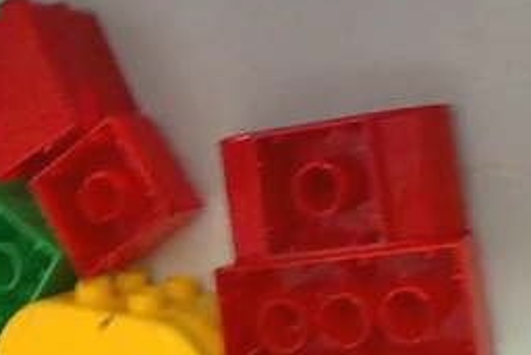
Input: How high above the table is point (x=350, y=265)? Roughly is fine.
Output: It's 0.02m up.
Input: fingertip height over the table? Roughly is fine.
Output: The drop is 0.11m.
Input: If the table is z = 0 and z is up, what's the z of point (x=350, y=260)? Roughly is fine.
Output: It's 0.02m up.
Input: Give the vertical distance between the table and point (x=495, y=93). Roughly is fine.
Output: Its height is 0.00m.
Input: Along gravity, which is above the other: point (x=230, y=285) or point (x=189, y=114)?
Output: Point (x=230, y=285) is higher.
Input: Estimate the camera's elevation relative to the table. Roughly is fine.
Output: It's 0.21m up.
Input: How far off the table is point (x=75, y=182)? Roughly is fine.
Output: Its height is 0.02m.
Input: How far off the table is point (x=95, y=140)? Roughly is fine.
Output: It's 0.02m up.
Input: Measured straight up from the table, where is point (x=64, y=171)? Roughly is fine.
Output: Its height is 0.02m.
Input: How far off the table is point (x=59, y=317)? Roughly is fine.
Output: Its height is 0.03m.
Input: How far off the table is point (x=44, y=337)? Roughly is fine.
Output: It's 0.03m up.
